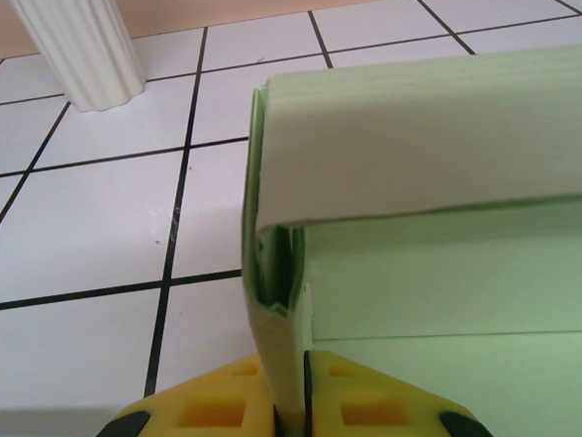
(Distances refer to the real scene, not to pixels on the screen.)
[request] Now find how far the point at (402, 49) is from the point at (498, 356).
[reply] 9.5 inches
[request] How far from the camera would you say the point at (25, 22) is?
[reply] 9.5 inches
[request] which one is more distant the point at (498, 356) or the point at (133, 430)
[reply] The point at (498, 356)
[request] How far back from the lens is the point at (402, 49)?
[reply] 11.6 inches
